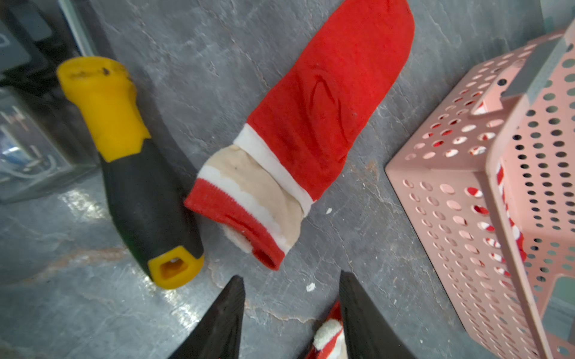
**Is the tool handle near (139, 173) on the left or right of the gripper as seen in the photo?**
Left.

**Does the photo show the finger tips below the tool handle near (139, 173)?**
Yes.

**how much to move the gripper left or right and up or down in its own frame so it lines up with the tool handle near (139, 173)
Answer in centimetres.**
Left by 7.0 centimetres, up by 4.6 centimetres.

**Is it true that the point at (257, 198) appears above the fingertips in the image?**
Yes.

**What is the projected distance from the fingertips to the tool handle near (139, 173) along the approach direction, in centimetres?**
2.1 centimetres.

